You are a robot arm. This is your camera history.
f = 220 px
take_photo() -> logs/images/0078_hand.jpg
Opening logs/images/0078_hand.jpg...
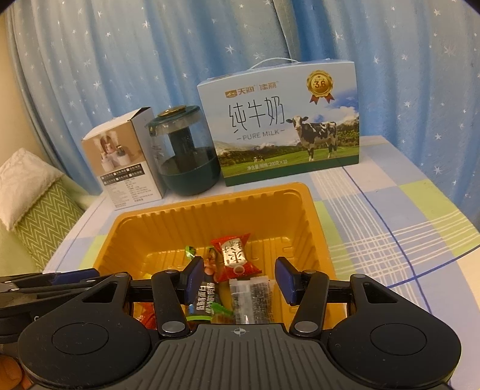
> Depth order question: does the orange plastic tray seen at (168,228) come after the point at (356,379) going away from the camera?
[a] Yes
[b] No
[a] Yes
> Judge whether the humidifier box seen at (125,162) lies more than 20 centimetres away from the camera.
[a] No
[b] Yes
[b] Yes
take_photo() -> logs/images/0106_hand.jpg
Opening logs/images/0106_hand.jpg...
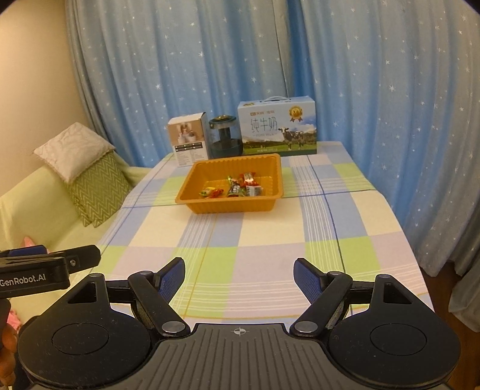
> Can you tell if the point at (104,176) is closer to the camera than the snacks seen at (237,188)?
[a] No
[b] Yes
[a] No
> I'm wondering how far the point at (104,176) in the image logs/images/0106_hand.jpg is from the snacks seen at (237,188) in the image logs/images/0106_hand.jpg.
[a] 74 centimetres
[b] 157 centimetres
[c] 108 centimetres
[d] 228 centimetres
[c] 108 centimetres
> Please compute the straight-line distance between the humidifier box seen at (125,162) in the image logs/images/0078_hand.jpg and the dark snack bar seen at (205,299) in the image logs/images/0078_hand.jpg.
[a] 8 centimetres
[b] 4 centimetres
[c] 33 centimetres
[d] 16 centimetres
[c] 33 centimetres
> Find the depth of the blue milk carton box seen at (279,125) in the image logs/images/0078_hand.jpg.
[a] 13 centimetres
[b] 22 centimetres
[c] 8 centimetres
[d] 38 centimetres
[d] 38 centimetres
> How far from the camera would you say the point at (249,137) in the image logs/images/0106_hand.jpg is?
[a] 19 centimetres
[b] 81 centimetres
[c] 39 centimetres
[b] 81 centimetres
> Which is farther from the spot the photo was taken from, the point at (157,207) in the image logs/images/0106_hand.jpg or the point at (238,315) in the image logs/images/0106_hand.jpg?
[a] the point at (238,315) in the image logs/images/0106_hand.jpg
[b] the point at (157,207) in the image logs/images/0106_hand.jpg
[b] the point at (157,207) in the image logs/images/0106_hand.jpg
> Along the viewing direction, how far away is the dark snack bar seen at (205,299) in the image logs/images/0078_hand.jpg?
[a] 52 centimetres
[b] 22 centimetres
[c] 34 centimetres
[b] 22 centimetres
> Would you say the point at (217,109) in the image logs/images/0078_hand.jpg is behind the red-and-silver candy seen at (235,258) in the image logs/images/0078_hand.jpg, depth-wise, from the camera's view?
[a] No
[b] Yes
[b] Yes
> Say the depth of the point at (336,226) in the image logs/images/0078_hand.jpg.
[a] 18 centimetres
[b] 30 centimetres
[b] 30 centimetres
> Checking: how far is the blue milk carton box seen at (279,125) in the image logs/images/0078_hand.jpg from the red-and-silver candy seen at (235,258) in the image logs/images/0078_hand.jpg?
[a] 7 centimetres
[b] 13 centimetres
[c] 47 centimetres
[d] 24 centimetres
[d] 24 centimetres
